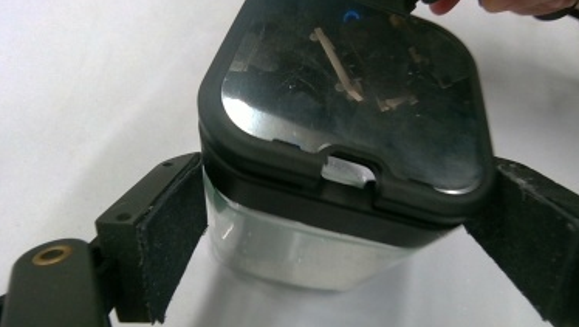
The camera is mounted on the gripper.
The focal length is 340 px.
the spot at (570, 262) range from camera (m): 0.064
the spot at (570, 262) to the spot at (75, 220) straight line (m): 0.165
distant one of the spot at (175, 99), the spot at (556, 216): spot at (175, 99)
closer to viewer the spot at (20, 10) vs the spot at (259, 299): spot at (259, 299)
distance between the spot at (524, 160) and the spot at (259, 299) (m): 0.185
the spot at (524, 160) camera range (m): 0.206
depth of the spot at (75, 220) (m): 0.142
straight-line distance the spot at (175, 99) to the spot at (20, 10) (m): 0.105
